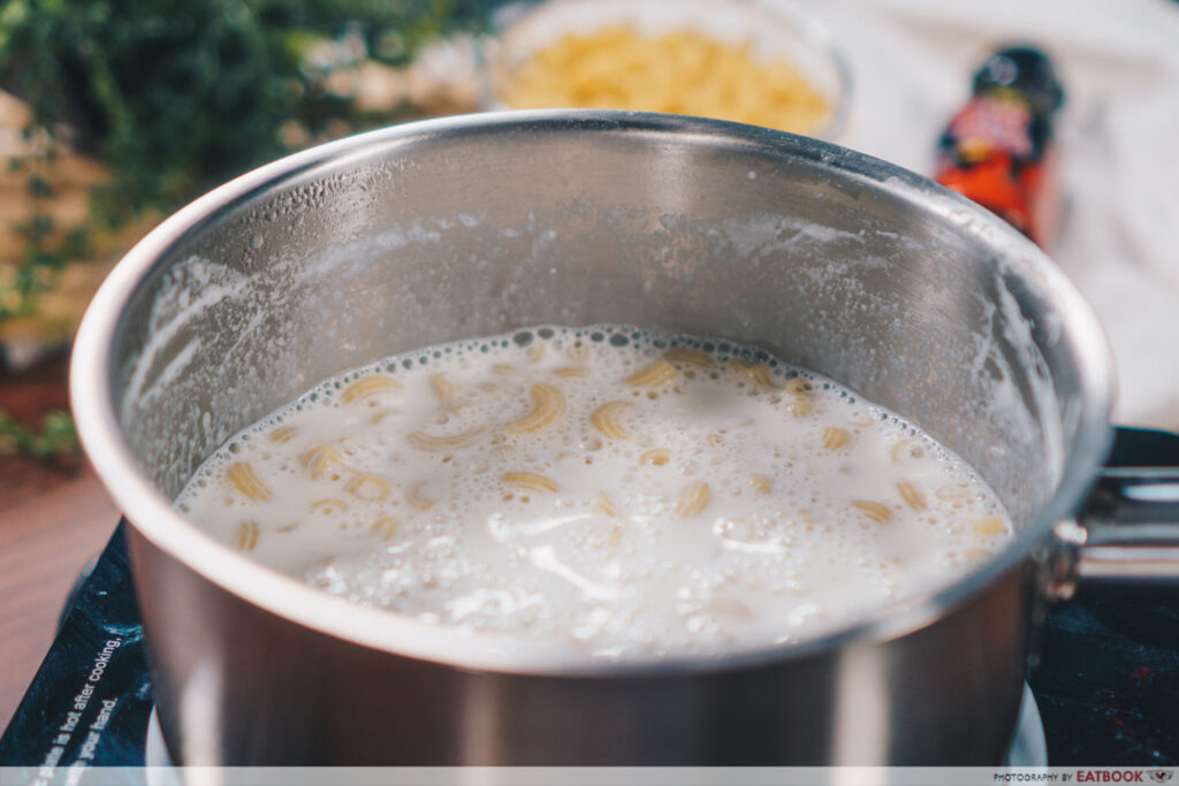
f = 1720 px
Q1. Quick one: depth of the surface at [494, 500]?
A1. 0.418 metres

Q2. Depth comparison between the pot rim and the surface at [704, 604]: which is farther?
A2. the surface at [704, 604]

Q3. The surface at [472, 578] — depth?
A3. 0.387 metres

